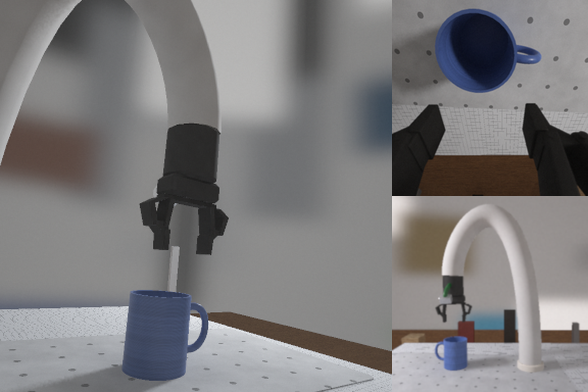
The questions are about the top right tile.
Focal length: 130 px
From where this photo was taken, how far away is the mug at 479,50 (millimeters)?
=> 215 mm.
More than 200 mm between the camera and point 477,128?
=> Yes.
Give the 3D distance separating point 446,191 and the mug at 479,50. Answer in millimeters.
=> 2822 mm.
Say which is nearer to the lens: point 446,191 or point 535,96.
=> Point 535,96.
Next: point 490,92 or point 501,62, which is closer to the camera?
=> Point 501,62.
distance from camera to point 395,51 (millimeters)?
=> 228 mm.
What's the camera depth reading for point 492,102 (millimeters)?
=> 276 mm.
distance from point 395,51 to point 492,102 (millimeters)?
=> 196 mm.
